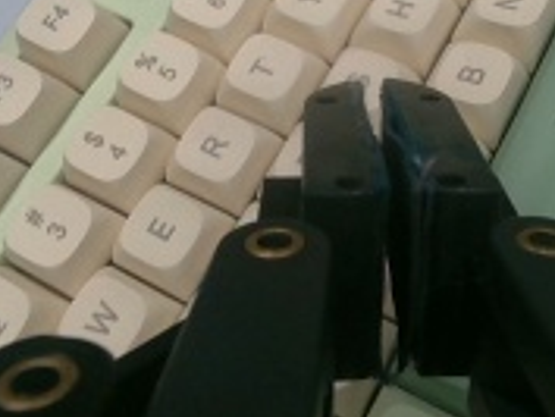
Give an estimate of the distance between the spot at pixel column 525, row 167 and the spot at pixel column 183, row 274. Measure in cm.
6.4 cm
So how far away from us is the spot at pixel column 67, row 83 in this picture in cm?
14.7 cm
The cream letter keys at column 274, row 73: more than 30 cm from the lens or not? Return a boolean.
false
